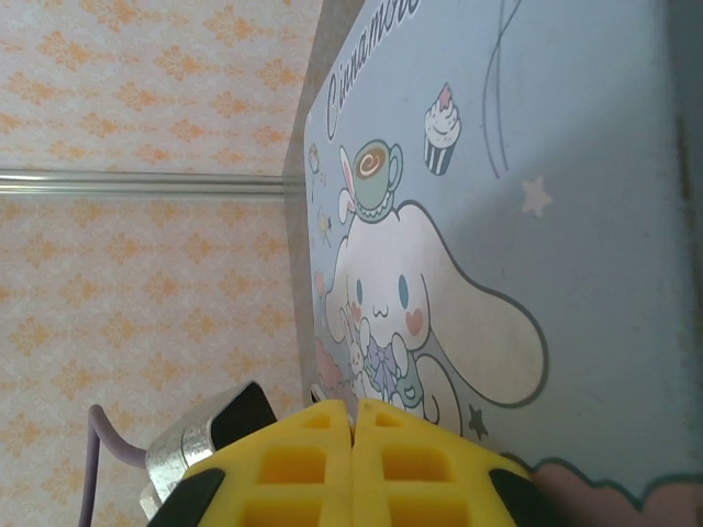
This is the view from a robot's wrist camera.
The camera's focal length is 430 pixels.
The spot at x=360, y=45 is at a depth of 0.13 m.
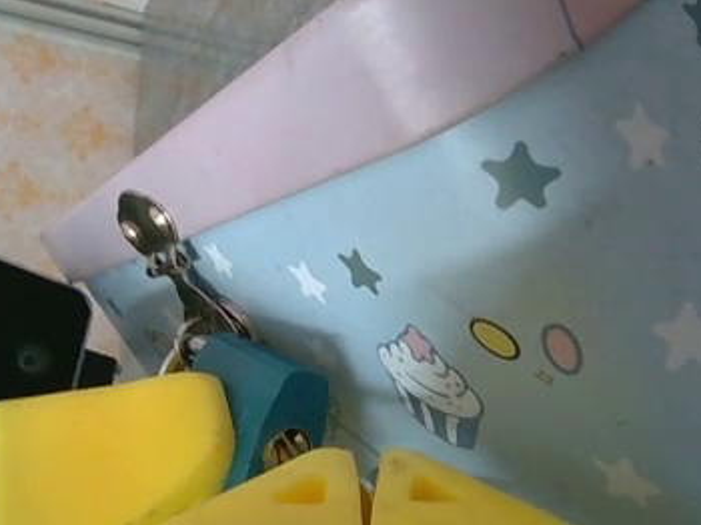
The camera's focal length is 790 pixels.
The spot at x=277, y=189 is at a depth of 0.09 m.
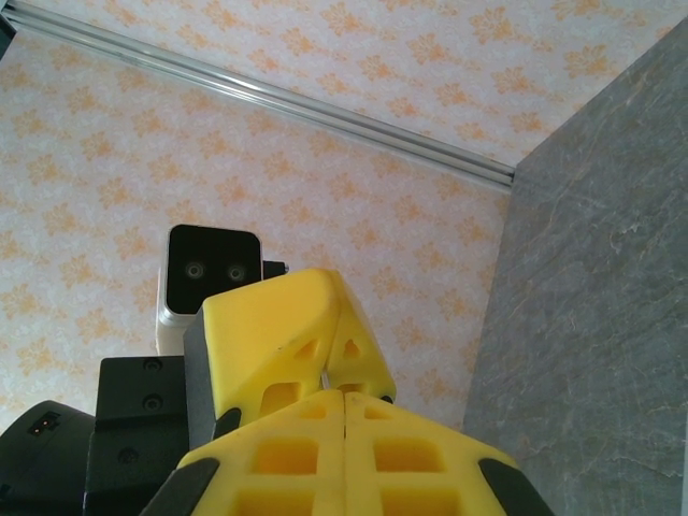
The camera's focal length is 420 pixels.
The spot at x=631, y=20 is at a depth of 0.44 m.
